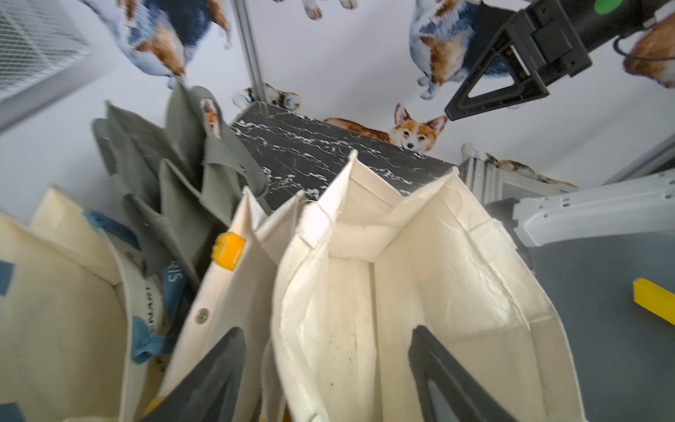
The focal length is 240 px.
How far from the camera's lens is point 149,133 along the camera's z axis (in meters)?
0.332

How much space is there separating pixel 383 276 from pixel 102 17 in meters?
0.678

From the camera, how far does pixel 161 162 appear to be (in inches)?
11.16

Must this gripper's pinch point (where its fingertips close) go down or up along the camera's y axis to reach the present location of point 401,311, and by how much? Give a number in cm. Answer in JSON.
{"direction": "down", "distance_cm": 11.7}

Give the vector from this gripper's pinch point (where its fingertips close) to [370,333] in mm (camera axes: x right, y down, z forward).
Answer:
(74, 170, 340)

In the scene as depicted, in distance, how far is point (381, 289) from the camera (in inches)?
17.90

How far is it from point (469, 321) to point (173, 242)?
1.170ft

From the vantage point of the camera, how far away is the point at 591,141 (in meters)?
0.537

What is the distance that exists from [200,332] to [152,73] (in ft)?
1.818

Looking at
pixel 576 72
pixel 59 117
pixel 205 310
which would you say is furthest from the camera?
pixel 59 117

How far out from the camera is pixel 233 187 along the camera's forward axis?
33.3cm

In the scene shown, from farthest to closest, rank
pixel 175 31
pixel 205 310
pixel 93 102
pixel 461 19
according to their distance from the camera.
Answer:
pixel 175 31 > pixel 461 19 > pixel 93 102 > pixel 205 310

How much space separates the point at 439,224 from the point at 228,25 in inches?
28.92

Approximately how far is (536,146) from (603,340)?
405 mm

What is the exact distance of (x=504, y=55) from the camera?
0.204 m

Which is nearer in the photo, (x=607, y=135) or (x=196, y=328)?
(x=196, y=328)

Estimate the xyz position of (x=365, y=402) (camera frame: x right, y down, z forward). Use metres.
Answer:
(0.057, 0.298, 0.383)

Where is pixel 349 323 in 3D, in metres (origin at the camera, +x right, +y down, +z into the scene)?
(0.036, 0.205, 0.440)

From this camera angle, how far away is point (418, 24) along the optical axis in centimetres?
52.3

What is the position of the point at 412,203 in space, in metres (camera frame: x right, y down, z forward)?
(0.100, -0.003, 0.289)

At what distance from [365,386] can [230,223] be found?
13.20 inches

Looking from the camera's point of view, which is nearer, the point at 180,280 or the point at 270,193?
the point at 180,280

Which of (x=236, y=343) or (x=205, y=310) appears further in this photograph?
(x=205, y=310)

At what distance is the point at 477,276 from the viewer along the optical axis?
0.282 meters

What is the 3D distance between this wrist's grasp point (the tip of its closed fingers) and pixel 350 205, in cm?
23.3

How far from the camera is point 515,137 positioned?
0.602m

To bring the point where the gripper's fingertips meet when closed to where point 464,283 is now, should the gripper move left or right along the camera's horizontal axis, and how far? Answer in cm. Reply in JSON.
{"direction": "right", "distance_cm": 16.7}
